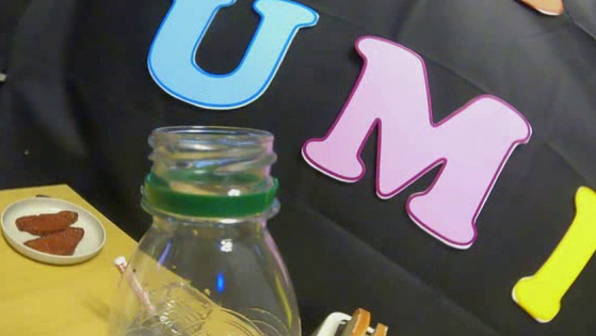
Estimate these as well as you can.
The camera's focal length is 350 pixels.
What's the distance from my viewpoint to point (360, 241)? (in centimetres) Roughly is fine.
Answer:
That's 61 cm.
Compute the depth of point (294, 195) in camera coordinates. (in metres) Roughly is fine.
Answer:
Estimated at 0.64 m.
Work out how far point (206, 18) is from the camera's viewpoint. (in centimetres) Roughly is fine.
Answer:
69 cm or so.
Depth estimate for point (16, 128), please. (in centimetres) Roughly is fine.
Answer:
It's 81 cm away.
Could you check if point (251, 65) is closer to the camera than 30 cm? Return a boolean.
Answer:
false
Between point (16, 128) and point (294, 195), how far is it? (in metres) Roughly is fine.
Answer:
Just about 0.87 m.
